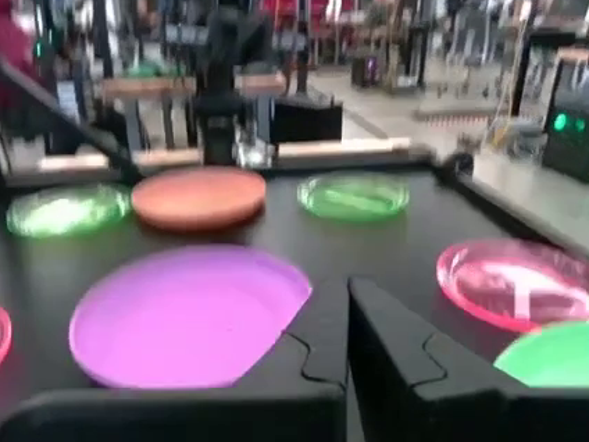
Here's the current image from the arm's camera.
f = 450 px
| the surface at (316, 205) observed depth | 24.7 inches |
| the surface at (106, 221) distance from the surface at (574, 166) | 133.2 inches |
| sensor-to-surface at (106, 221) distance | 23.3 inches |
| farther object (the surface at (122, 200) | the surface at (574, 166)) | The surface at (574, 166) |
